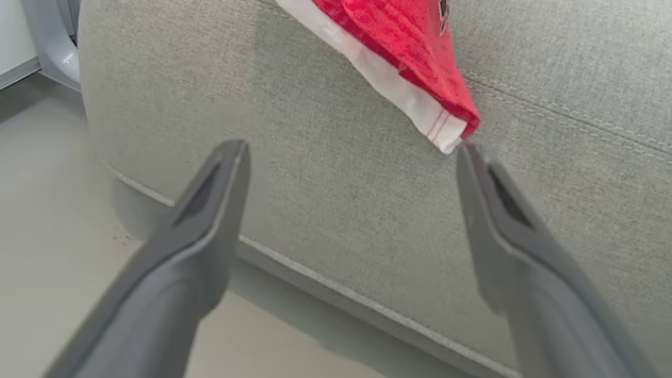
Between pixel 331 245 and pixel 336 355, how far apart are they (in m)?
0.17

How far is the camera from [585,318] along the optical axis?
6.9 cm

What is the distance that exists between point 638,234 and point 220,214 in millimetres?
300

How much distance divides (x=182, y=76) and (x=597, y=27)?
29.3 centimetres

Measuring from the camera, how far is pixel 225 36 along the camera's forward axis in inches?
14.02

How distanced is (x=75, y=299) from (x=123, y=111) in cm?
22.0

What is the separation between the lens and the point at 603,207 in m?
0.31

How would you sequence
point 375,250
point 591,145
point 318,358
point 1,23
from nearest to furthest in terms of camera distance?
point 591,145 → point 375,250 → point 318,358 → point 1,23

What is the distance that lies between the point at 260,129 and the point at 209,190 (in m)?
0.29

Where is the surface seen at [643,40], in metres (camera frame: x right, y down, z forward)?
(0.203, -0.097, 0.328)

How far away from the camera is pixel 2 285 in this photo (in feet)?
1.76

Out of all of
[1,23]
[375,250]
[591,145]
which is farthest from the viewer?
[1,23]

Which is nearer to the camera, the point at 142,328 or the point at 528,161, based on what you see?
the point at 142,328

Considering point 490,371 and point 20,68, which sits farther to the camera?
point 20,68

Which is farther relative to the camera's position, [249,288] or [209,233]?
[249,288]

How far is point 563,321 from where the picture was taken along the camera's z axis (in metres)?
0.07

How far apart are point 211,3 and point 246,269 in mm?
314

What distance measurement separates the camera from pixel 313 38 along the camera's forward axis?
13.28 inches

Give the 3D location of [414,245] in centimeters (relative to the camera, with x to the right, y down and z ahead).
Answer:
(5.6, 3.9, 37.1)

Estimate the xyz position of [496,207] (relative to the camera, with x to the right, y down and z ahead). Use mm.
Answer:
(27, 3, 88)

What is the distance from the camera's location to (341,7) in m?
0.26

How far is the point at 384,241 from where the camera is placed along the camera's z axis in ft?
1.25

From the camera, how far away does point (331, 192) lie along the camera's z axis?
376mm
